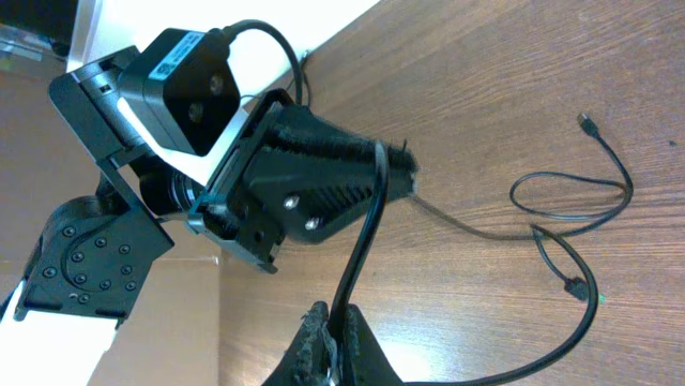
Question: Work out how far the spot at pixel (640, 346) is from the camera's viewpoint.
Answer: 302 mm

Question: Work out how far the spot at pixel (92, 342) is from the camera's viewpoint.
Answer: 215 mm

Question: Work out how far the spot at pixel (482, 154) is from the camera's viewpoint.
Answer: 429 mm

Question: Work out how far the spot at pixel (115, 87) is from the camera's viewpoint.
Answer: 202 mm

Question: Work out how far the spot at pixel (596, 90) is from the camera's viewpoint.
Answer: 345 mm

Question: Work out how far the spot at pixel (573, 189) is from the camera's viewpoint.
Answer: 352 mm

